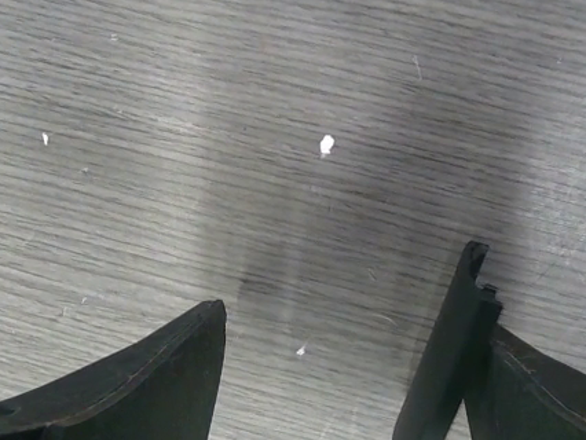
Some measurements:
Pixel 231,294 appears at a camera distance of 16cm.
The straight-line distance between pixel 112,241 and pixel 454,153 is 10cm.
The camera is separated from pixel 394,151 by 14cm.
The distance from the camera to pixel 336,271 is 15cm.
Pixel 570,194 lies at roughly 13cm from the camera.
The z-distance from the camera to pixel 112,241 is 16cm.
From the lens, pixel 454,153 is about 13cm away.
